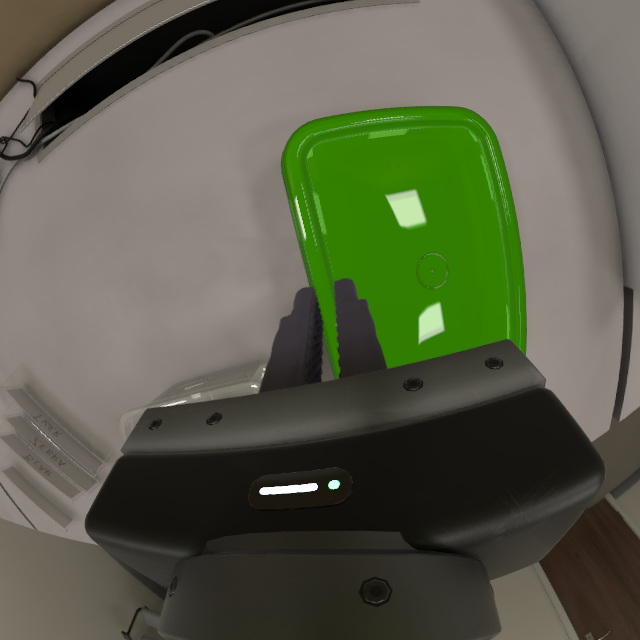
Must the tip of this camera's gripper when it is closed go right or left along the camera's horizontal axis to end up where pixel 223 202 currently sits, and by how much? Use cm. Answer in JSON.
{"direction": "left", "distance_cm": 8.2}

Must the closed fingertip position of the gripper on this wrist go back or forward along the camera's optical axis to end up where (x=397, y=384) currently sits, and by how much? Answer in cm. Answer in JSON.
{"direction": "back", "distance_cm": 11.7}

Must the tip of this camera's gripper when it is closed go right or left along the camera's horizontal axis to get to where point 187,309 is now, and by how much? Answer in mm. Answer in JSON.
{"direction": "left", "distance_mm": 120}

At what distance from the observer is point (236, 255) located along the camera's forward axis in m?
0.235

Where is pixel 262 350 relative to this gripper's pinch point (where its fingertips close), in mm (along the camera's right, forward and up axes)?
(-54, 71, -37)

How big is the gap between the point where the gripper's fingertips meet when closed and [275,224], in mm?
87

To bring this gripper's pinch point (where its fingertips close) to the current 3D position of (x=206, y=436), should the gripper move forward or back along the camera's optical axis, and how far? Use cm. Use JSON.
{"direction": "back", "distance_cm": 11.8}

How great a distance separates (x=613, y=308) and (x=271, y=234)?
39.0cm

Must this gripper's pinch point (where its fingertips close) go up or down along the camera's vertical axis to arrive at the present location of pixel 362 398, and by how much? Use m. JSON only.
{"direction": "down", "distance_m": 0.029}

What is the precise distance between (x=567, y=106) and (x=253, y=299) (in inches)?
14.95

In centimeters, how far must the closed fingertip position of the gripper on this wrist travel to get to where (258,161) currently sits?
12.9

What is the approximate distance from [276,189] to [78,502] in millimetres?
562

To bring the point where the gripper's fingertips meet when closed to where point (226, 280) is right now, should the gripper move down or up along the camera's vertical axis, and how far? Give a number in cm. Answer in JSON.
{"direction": "up", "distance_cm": 2.1}

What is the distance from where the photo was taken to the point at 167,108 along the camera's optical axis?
0.200 meters

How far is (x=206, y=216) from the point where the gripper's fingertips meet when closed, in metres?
0.128

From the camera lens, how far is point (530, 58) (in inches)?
6.93

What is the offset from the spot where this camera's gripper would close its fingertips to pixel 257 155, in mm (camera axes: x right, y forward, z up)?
(-55, 29, 119)

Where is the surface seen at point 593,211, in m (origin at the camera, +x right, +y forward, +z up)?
(0.289, 0.217, 0.115)

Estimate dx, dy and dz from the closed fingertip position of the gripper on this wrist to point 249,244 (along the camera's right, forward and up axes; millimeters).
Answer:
(-61, 48, 48)

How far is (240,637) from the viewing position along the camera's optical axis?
20 millimetres
